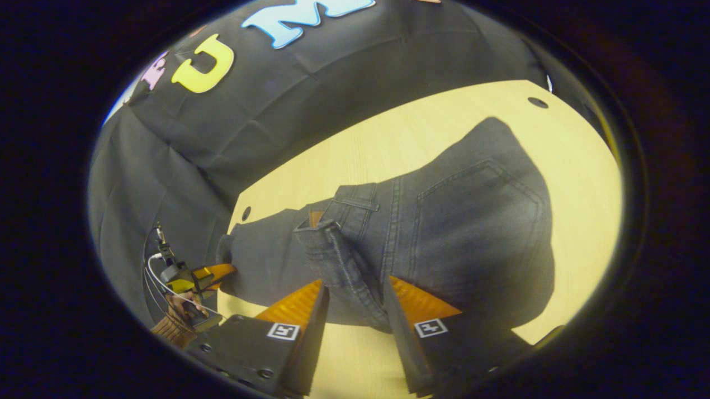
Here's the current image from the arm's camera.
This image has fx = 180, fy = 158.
1. Check whether the distance from the camera to the raised waistband located at (340, 267) is below 0.28 meters.
(1) Yes
(2) No
(1)
2. Tell me how far into the scene pixel (240, 190) sits, measured from the camera.
(1) 0.45 meters
(2) 2.63 meters
(3) 1.45 meters
(4) 0.81 meters
(4)
3. Find the distance between pixel (301, 86) and the camera.
(1) 1.44 meters
(2) 0.79 meters
(3) 0.24 meters
(4) 0.43 meters
(4)
4. From the camera, how far is pixel (359, 161)?
(1) 0.18 meters
(2) 0.61 meters
(3) 0.33 meters
(3)
